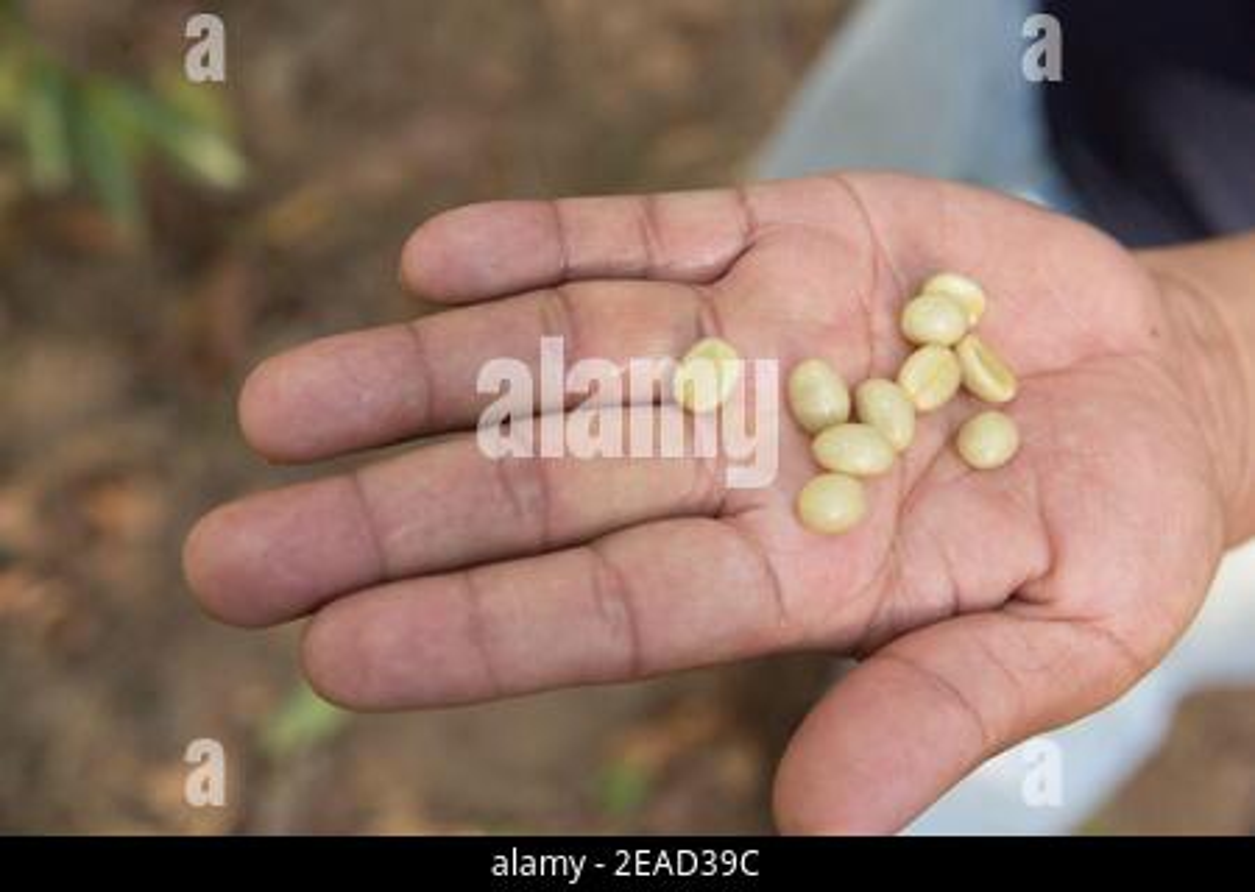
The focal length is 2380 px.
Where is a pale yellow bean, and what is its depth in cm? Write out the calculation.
Pixel: (854, 450)
Edges: (812, 444), (893, 455)
Apparent size = sqrt((893 - 812)^2 + (455 - 444)^2) = 82 px
True size ≈ 1.3 cm
Distance = focal length * true size / apparent size = 2380 * 1.3 / 82 = 37.7 cm
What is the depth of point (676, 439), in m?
0.387
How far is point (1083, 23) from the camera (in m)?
0.464
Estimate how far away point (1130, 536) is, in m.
0.375
